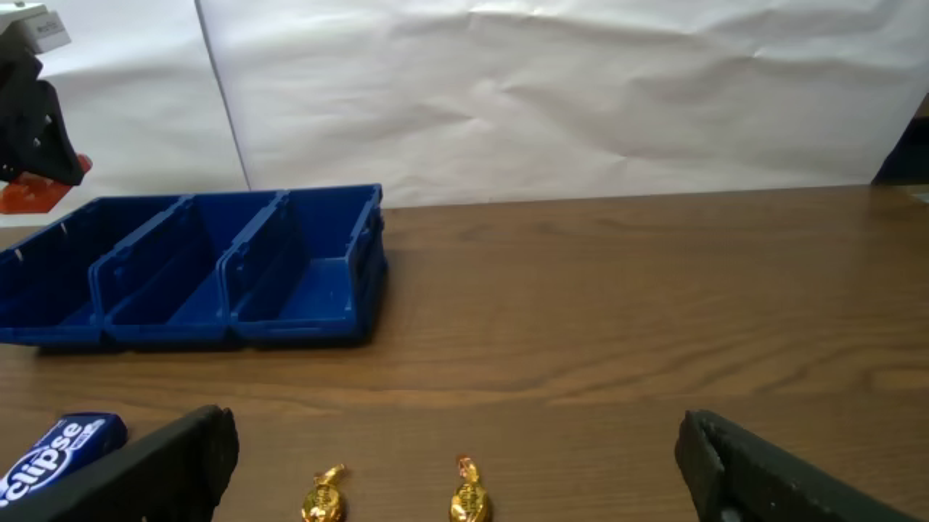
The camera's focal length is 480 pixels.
Would panning the wrist camera slightly right bring the blue tray at (247, 266) nearer the image centre? -> no
If the arm jogs its gripper a bit to the left in the camera image, does that move it away from or toward the blue pack at (84, 435)? -> toward
Which way, right or left, should you tell someone standing behind the camera and facing the same way to turn so the blue pack at (84, 435) is straight ahead? -> left
Relative to the blue tray at (247, 266), is steering to the right a move away from or toward it? -> away from
